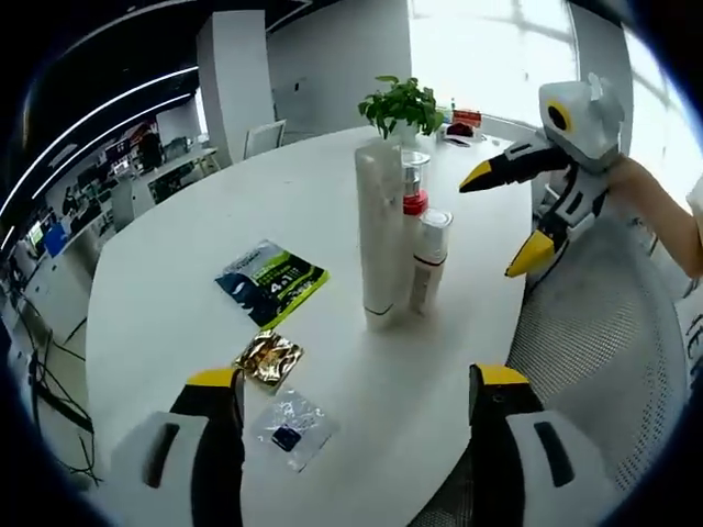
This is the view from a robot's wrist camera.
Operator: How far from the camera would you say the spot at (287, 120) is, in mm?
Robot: 2987 mm
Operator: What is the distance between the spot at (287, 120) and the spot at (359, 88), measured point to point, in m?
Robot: 1.373 m
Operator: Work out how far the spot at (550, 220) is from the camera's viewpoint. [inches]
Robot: 5.7 in
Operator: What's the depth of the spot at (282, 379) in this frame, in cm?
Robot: 20.4 cm
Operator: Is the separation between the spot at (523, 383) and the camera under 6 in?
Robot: Yep
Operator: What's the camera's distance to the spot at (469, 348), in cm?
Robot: 21.7 cm
